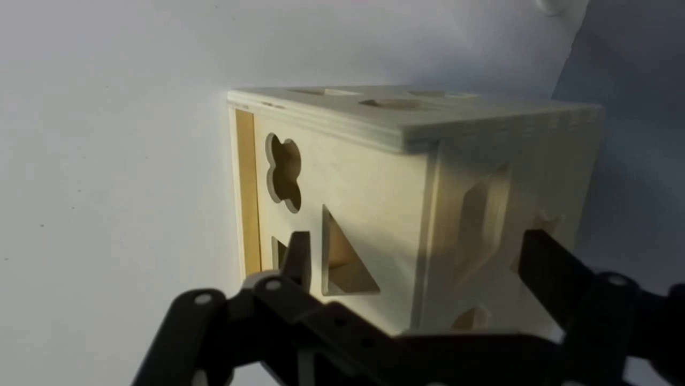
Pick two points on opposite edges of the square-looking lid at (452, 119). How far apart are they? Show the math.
Physical span ~ 15.0 cm
Opposite edges: (276, 119), (594, 119)
Span in pixels = 594 - 276 = 318 px
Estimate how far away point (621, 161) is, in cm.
38.4
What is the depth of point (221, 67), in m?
0.210
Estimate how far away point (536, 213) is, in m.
0.182
